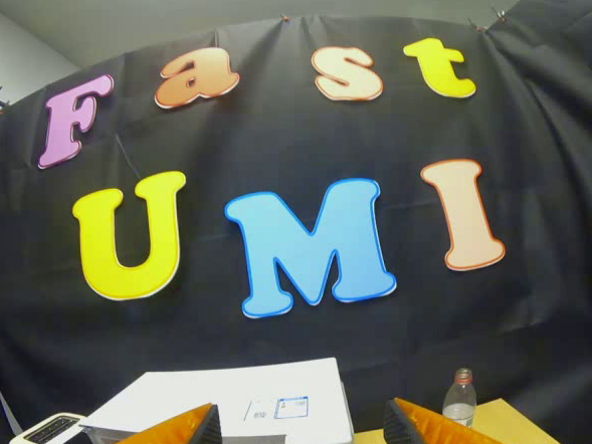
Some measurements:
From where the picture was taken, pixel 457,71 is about 766 mm away.
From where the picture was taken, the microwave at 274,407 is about 364 mm away.
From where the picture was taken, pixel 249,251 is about 668 mm away.
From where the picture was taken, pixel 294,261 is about 664 mm away.
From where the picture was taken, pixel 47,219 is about 670 mm away.
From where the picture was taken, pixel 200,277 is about 656 mm away.
